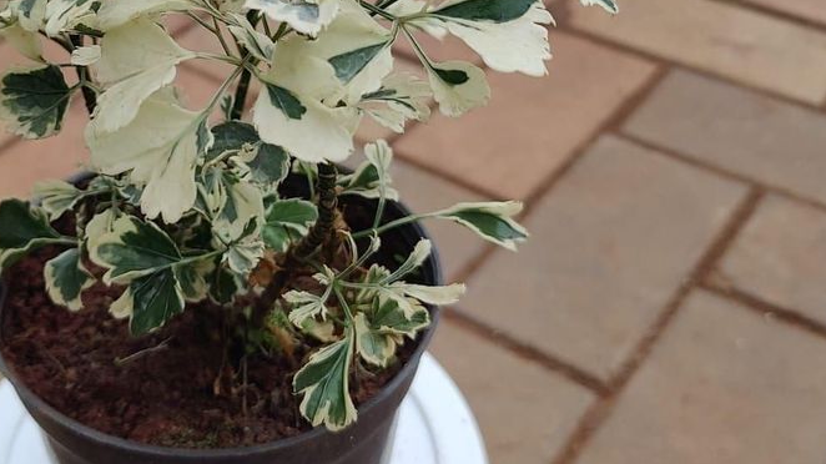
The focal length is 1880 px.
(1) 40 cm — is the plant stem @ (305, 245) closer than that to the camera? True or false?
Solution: False
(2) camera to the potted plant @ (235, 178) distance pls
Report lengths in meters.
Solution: About 0.511 m
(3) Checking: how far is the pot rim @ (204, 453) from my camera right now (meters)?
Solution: About 0.528 m
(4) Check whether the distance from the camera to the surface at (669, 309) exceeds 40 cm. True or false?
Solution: True
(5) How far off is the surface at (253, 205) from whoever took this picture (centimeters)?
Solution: About 50.7 cm
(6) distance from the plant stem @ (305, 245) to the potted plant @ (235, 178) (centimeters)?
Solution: About 7.0 cm
